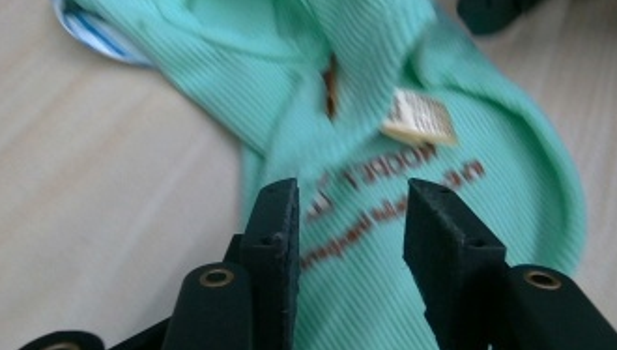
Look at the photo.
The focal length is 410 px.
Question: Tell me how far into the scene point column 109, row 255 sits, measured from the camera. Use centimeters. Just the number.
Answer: 14.3

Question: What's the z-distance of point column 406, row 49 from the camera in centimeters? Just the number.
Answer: 15.1

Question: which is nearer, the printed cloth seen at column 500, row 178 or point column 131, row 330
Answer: point column 131, row 330

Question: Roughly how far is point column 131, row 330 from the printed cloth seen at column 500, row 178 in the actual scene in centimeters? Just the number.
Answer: 15.2

